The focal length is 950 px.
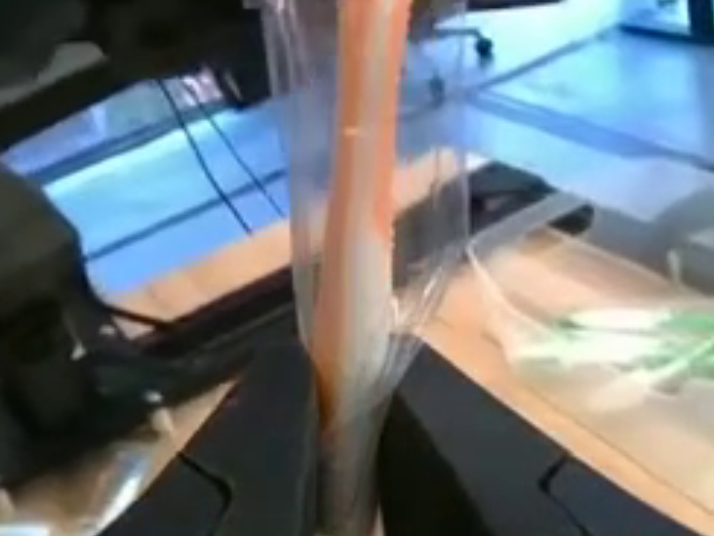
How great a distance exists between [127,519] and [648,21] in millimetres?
3848

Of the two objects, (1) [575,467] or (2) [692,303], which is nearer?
(1) [575,467]

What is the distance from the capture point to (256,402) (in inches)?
3.35

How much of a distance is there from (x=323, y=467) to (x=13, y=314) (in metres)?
0.489

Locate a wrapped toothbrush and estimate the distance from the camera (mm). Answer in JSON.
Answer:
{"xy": [352, 30], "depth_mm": 89}

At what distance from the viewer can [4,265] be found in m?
0.510

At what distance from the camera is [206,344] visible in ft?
2.138

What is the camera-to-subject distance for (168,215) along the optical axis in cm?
321.5

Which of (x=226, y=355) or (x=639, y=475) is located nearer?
(x=639, y=475)

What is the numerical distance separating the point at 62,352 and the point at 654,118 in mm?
2669

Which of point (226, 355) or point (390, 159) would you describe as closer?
point (390, 159)

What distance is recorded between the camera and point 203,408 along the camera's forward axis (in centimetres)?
59.6

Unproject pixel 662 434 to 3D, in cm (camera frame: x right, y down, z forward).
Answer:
(14.7, 8.0, 48.4)

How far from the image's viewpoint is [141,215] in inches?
128.72

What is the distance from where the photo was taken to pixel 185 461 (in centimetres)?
7.3

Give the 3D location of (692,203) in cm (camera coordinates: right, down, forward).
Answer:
(20.6, -4.1, 60.8)

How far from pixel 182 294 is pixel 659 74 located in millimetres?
2855

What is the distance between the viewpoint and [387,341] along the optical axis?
9.3cm
